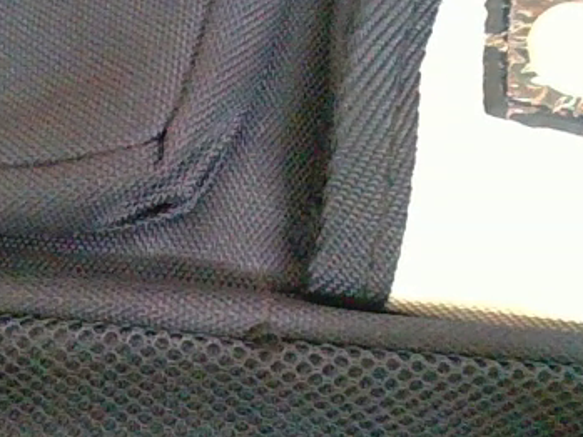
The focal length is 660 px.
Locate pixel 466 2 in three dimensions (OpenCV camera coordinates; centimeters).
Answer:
(2.7, -3.4, 10.8)

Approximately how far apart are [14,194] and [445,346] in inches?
2.68

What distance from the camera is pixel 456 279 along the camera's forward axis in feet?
0.32

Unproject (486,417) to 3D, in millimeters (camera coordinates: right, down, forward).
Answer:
(26, 27, 91)

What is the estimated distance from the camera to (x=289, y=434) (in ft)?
0.29

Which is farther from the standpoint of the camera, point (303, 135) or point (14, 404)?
point (303, 135)

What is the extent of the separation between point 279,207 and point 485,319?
35 mm

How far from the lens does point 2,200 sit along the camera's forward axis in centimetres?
10.0

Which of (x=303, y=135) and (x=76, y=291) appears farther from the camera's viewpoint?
(x=303, y=135)

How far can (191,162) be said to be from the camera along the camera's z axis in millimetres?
105

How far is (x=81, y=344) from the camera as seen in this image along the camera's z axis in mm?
85

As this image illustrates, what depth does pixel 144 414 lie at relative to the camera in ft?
0.29

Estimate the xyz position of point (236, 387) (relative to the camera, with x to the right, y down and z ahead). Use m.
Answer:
(-0.008, 0.023, 0.088)

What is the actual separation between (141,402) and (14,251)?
0.115ft

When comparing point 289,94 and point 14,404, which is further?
point 289,94

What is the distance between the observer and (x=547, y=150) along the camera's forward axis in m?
0.10

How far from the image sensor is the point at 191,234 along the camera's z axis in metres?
0.11

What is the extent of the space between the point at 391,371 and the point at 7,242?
0.06 metres

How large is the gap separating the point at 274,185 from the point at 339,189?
13 mm

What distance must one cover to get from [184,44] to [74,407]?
60 millimetres

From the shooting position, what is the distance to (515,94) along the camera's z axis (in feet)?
0.34
